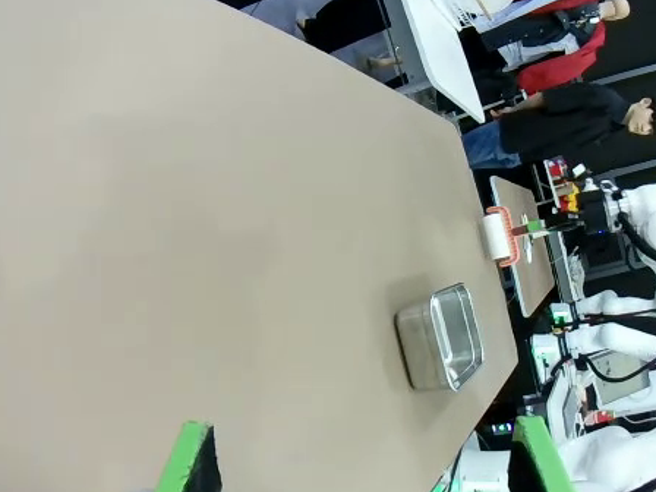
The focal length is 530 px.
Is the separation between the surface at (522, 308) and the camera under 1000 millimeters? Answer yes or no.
no
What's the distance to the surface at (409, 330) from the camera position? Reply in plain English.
Somewhere near 637 millimeters.
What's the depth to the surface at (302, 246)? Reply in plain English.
It's about 521 millimeters away.
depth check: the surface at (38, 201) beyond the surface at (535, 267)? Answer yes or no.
no
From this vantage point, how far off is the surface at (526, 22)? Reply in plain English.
Depth: 2640 millimeters.
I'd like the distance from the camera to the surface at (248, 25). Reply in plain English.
Around 541 millimeters.
